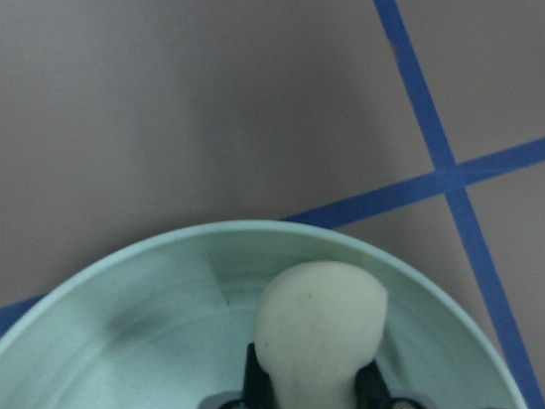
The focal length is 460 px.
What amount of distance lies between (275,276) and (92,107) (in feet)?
0.314

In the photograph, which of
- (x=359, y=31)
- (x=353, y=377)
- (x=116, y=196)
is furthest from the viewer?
(x=359, y=31)

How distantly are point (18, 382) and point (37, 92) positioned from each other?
0.105 meters

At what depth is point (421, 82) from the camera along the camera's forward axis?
0.651ft

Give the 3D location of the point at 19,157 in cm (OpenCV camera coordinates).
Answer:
(-9.5, -1.8, 17.2)

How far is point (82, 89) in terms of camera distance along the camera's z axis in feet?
0.586

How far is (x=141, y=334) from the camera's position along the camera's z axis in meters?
0.162

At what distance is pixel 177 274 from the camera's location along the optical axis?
15.9 centimetres

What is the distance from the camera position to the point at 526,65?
0.208 meters

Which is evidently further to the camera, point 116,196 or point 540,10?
point 540,10

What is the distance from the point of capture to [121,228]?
0.173 metres

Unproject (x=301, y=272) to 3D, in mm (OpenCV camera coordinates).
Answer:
(9, 22, 145)

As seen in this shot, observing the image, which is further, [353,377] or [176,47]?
[176,47]

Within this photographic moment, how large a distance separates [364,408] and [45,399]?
0.105 metres

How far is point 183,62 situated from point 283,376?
0.414 feet

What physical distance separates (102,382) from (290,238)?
8.2 cm

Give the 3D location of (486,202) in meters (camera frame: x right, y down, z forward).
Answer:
(0.091, -0.001, 0.195)

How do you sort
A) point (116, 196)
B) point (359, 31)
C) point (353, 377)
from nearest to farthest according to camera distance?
1. point (353, 377)
2. point (116, 196)
3. point (359, 31)

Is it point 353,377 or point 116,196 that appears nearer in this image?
point 353,377

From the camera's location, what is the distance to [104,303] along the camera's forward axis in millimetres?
152

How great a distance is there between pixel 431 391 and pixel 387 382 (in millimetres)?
16

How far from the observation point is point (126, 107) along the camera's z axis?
180mm

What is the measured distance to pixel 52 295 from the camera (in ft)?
0.459
